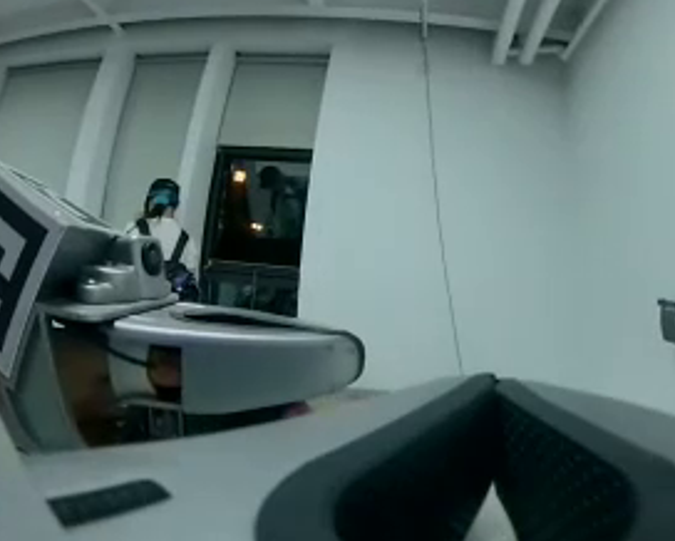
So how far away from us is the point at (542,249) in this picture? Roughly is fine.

Approximately 1.78 meters.

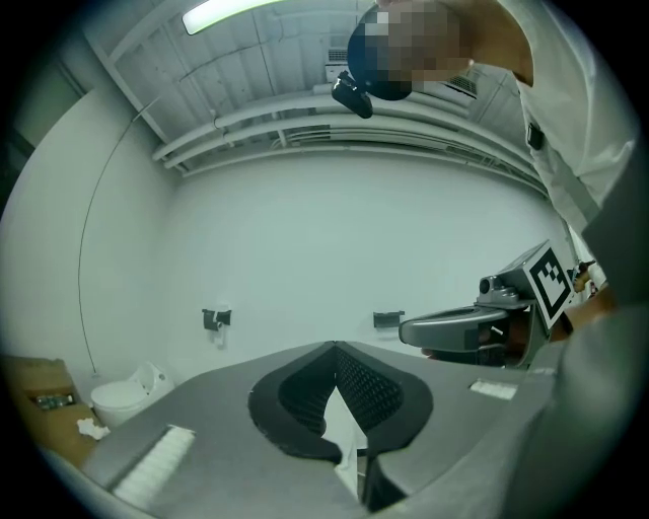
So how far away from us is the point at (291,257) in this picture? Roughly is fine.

Approximately 1.00 meters.

